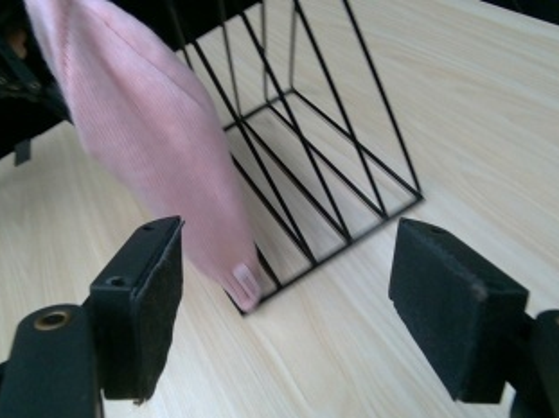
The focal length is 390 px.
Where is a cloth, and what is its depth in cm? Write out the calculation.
Pixel: (137, 99)
Edges: (115, 177), (205, 92)
Span in the image = √((205 - 115)² + (177 - 92)²) = 124 px
Actual span ≈ 6.3 cm
Depth = focal length × actual span / span in the image = 390 × 6.3 / 124 = 19.8 cm
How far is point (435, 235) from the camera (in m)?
0.089
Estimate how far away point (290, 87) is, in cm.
41.6
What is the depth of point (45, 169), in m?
0.461
